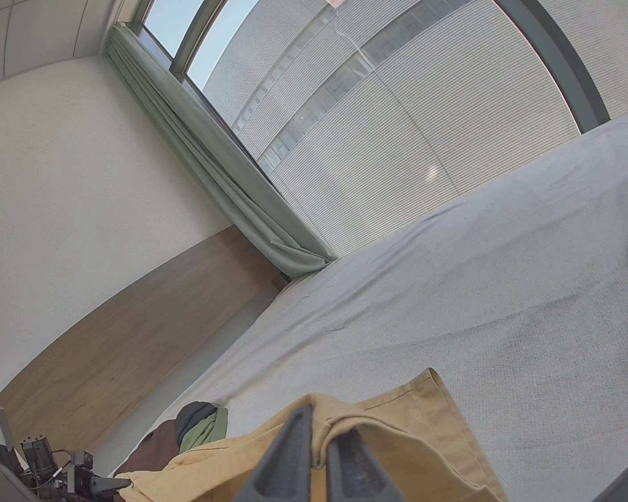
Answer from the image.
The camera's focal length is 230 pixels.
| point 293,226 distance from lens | 116.6 cm |
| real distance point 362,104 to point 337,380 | 102.7 cm |
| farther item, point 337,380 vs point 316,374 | point 316,374 |
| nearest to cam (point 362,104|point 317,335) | point 317,335 |
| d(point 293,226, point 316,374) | 88.9 cm |
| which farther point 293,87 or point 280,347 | point 293,87 |
